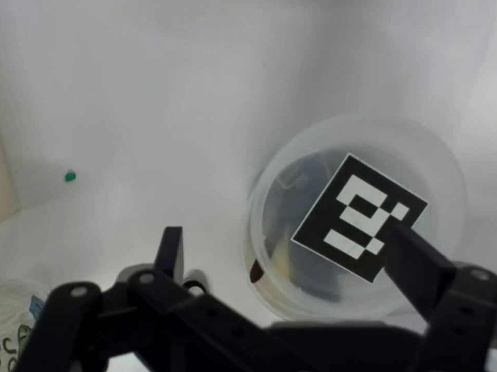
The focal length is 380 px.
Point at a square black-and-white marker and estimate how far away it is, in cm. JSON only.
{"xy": [363, 202], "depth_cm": 20.9}
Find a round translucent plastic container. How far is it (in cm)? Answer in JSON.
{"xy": [306, 288], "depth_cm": 23.1}
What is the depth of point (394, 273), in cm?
15.4
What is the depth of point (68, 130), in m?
0.27
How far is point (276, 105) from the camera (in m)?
0.28
